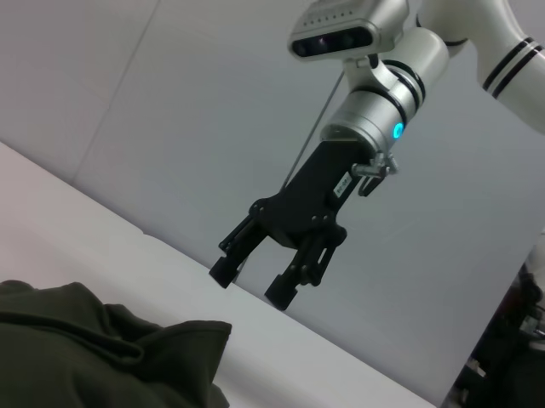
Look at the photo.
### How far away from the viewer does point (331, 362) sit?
31.2 inches

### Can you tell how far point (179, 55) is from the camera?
38.3 inches

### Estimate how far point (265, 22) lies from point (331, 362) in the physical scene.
23.2 inches

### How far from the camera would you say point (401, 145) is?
34.0 inches

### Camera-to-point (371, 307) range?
34.6 inches

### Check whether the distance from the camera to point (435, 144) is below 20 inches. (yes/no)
No

